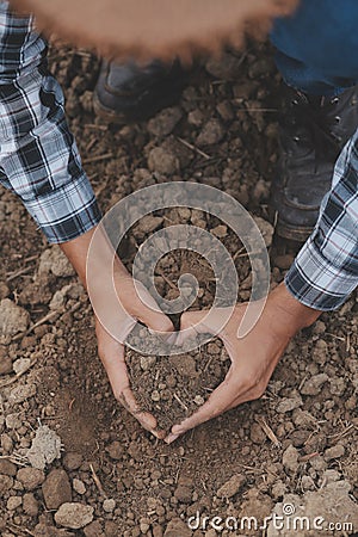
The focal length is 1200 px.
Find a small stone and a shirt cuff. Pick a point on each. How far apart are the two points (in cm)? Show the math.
Small stone: at (56, 489), depth ≈ 142.5 cm
Shirt cuff: at (66, 210), depth ≈ 141.5 cm
Difference in the image plane ≈ 33.1 cm
Depth difference = 142.5 − 141.5 = 1.0 cm
Total distance = √(difference in the image plane² + depth difference²) = √(33.1² + 1.0²) = 33.1 cm
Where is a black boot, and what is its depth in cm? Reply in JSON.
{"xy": [136, 90], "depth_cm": 173.4}
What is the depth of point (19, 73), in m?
1.299
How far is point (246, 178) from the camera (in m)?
1.689
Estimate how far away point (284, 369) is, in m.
1.512
